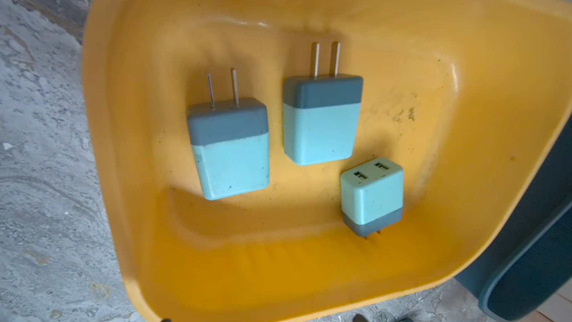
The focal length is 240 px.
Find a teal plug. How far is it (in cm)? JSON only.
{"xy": [371, 185], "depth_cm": 16.9}
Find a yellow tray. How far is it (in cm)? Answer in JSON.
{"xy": [468, 51], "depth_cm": 16.3}
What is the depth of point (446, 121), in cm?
19.4
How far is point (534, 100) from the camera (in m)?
0.145
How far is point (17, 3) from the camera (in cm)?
10.1
